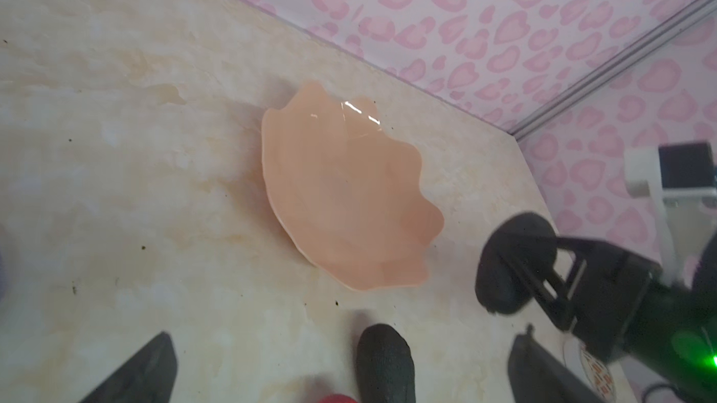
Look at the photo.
If the avocado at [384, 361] switched sides relative to the gripper, would it end up on the camera's left?
Answer:
yes
Fill the blank with left or right so the sentence is correct for the camera view: 'The gripper is not to the ___ of the avocado.'
Answer:
right
